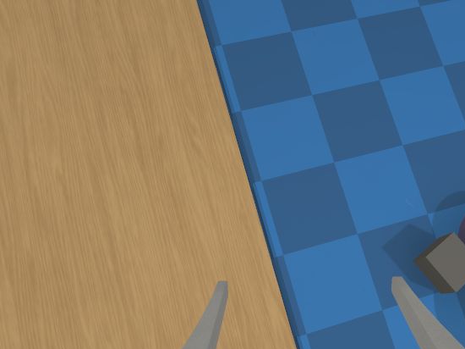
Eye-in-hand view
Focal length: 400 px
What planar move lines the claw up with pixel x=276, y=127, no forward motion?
Left 1.4 cm, up 4.4 cm
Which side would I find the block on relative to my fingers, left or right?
Right
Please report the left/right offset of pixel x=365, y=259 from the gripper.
Right 4.7 cm
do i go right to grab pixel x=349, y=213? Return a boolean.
True
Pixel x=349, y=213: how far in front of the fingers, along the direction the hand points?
Approx. 12.7 cm
